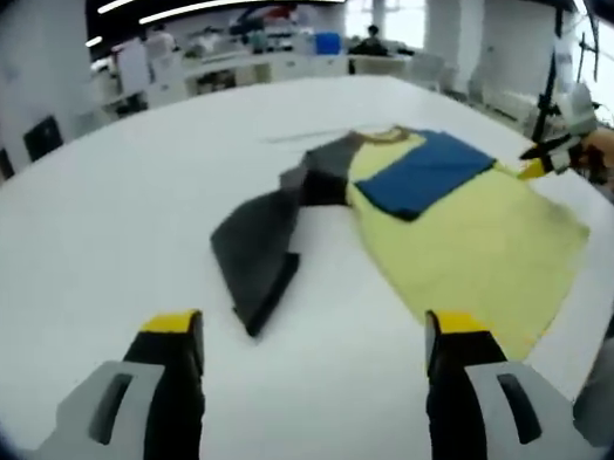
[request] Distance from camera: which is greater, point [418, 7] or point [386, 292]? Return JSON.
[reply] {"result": "point [418, 7]"}
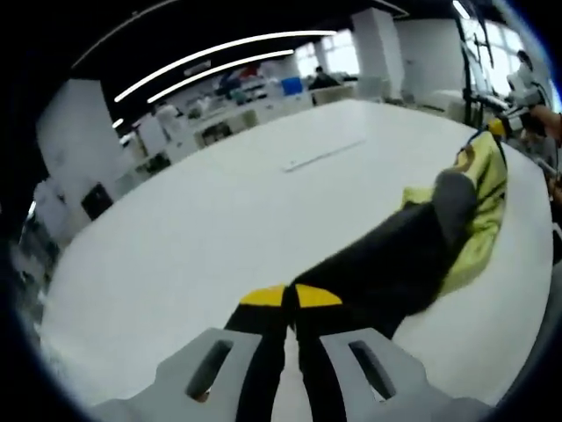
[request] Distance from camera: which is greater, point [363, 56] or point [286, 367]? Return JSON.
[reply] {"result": "point [363, 56]"}
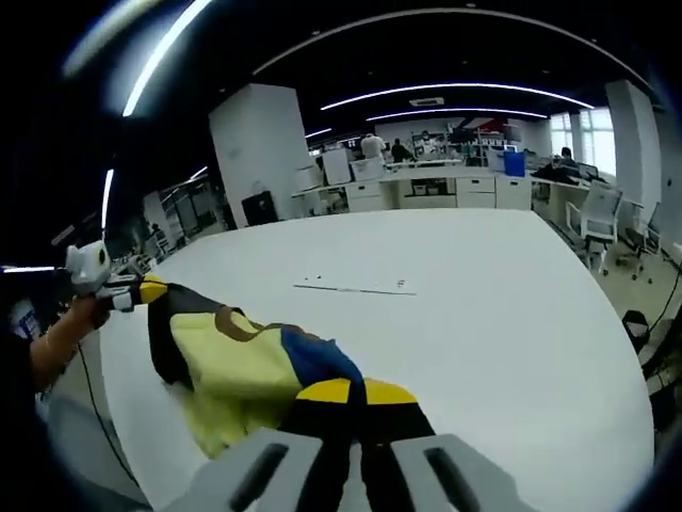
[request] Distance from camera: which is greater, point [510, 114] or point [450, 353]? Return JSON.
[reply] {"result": "point [510, 114]"}
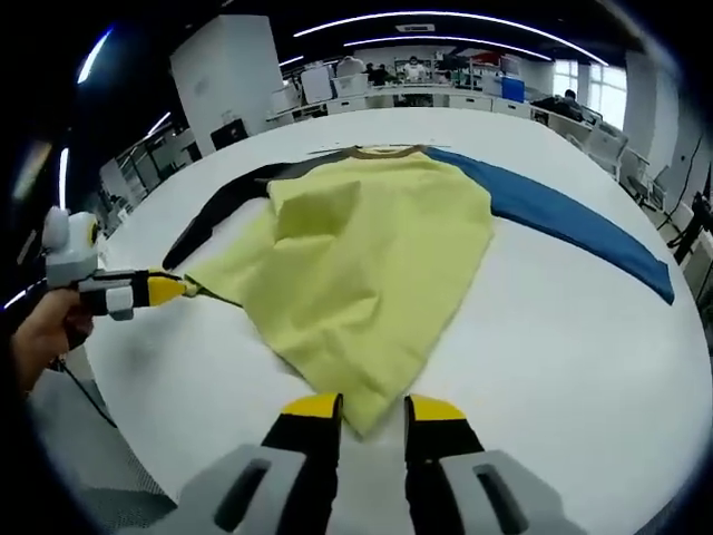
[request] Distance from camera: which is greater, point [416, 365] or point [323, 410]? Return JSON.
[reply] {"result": "point [416, 365]"}
